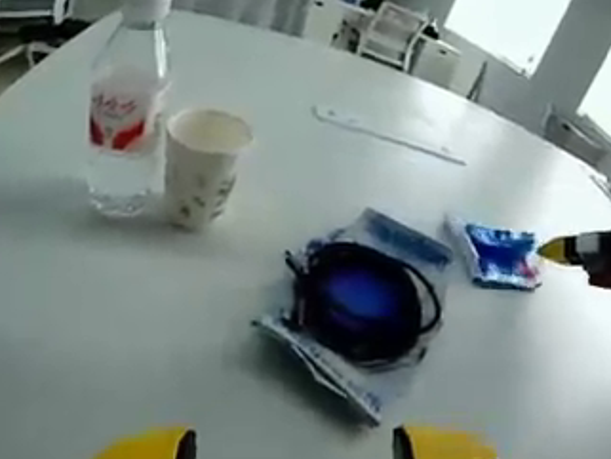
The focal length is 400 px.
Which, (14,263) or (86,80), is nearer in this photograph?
(14,263)

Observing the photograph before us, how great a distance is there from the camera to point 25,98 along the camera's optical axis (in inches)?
15.26

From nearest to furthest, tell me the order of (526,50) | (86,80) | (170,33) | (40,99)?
(40,99)
(86,80)
(170,33)
(526,50)

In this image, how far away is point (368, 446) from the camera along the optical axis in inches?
8.50

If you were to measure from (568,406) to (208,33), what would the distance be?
927mm

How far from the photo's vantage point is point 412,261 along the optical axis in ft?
1.179

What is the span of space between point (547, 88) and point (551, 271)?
297.7 cm

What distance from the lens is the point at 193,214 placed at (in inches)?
11.76

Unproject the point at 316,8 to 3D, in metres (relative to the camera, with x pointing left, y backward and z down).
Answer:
(-0.100, -2.924, -1.796)

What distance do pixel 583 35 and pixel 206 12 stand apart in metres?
2.908

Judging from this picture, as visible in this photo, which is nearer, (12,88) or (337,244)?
(337,244)

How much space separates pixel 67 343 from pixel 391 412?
208 mm

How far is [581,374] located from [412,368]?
23.9cm

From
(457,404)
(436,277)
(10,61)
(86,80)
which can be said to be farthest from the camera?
(10,61)

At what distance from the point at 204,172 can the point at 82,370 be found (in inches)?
6.04

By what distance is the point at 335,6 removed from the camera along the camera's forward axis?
311.3cm

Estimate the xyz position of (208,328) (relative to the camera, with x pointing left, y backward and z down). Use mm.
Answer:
(62, -246, 63)

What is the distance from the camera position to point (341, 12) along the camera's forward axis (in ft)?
10.475

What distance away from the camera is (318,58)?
917 mm

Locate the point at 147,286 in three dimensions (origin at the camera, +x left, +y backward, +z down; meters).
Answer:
(0.106, -0.253, 0.037)

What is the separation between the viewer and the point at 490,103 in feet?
10.789

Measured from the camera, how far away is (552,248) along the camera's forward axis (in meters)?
0.408

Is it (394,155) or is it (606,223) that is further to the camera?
(606,223)
